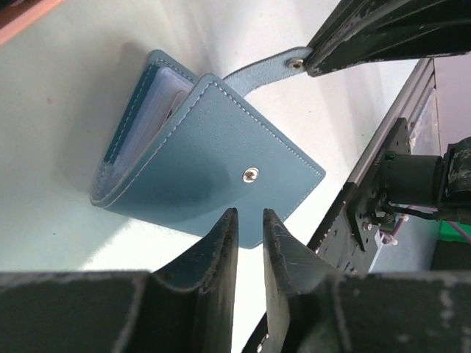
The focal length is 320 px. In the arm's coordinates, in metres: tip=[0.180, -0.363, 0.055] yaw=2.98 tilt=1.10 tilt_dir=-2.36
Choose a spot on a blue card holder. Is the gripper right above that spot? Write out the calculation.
Blue card holder: pixel (218, 162)
Where the gripper would land: (186, 205)
Gap right in the image ≈ -0.013 m (measured parallel to the ground, though from here the point appears right of the landing spot)
Gap up in the image ≈ 0.025 m
Image right, in the arm's axes = (cos(yaw), sin(yaw)) = (cos(2.98), sin(2.98)) = (-0.987, 0.161)
Image up, in the arm's axes = (-sin(yaw), cos(yaw)) = (-0.161, -0.987)
Move = gap right × image right + gap up × image up = -0.013 × (-0.987, 0.161) + 0.025 × (-0.161, -0.987) = (0.009, -0.027) m
Goal = tip + move = (0.180, -0.363) + (0.009, -0.027) = (0.189, -0.390) m
Length of the move = √(0.009² + (-0.027)²) = 0.028 m
Lined up (within 0.02 m)? 0.028 ≥ 0.02, so no
